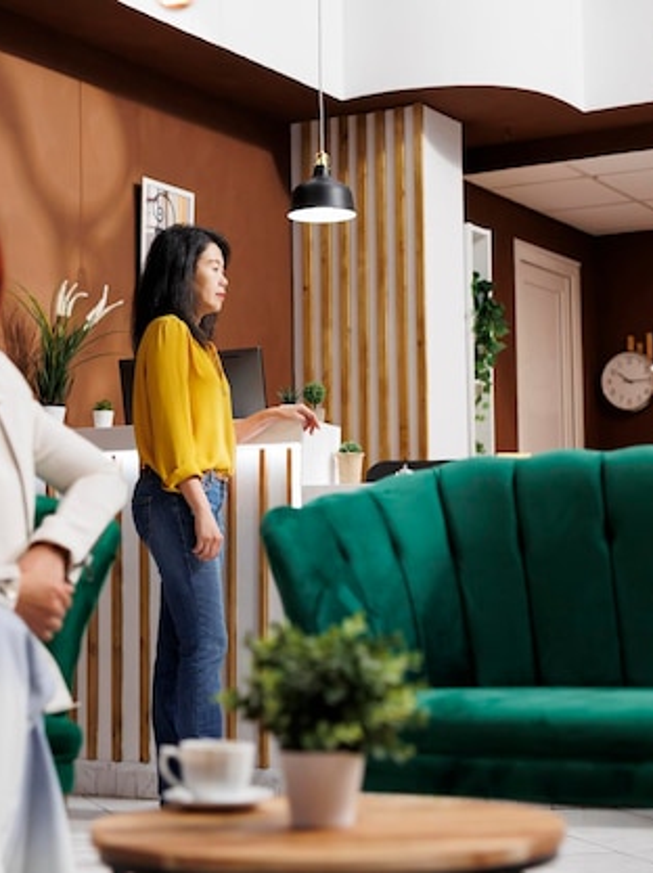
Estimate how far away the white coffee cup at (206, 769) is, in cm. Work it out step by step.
Opposite edges: (158, 767), (254, 767)
Physical size ≈ 11.3 cm
Apparent size = 254 − 158 = 96 px
Focal length ≈ 1620 px
Distance = focal length × physical size / apparent size = 1620 × 11.3 / 96 = 190.7 cm
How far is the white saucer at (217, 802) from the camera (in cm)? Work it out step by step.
Opposite edges: (161, 800), (271, 798)
Physical size ≈ 12.9 cm
Apparent size = √((271 − 161)² + (800 − 798)²) = 110 px
Distance = focal length × physical size / apparent size = 1620 × 12.9 / 110 = 190.0 cm
